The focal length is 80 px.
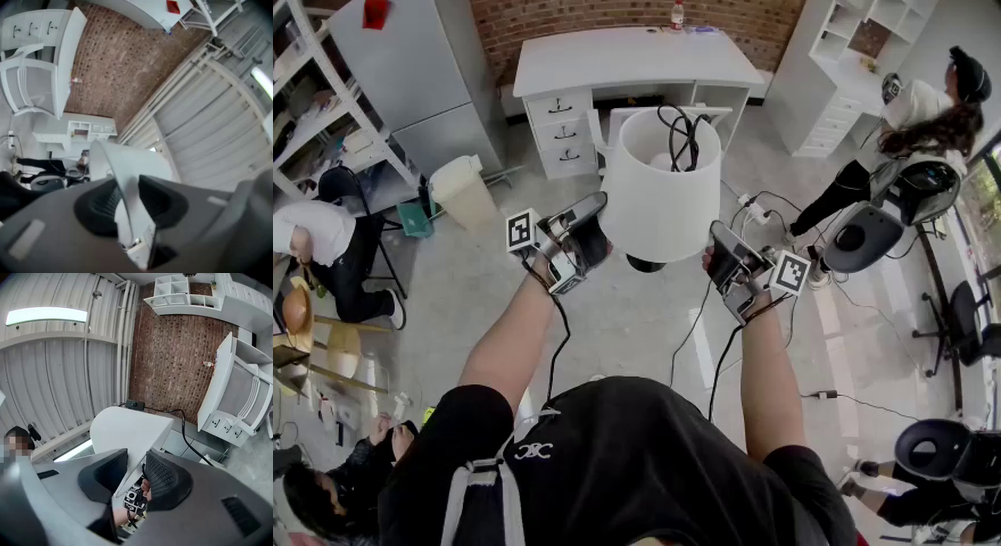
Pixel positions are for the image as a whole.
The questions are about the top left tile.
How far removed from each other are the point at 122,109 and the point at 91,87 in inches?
37.48

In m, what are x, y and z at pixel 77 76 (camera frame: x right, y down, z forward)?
(-0.988, -1.030, 0.957)

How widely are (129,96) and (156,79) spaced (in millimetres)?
701

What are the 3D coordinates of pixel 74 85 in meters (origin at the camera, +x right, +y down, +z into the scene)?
(-1.097, -0.943, 1.063)

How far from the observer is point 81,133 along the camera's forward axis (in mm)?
2252

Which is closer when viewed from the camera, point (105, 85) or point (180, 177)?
point (105, 85)

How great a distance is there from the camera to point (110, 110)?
1.953 meters

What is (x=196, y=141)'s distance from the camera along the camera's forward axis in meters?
1.406

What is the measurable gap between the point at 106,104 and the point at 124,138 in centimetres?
144.7

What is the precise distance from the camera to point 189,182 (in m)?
1.417

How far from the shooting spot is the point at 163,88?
5.157ft

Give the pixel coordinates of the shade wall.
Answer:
(119,166)

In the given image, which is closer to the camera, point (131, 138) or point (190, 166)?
point (190, 166)

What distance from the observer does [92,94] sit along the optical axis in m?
1.379

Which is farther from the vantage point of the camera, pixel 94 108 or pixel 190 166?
pixel 94 108

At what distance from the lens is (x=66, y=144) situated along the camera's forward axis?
150.5cm

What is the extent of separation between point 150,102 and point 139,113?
45.6 cm

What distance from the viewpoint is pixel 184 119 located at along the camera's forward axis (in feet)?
5.331
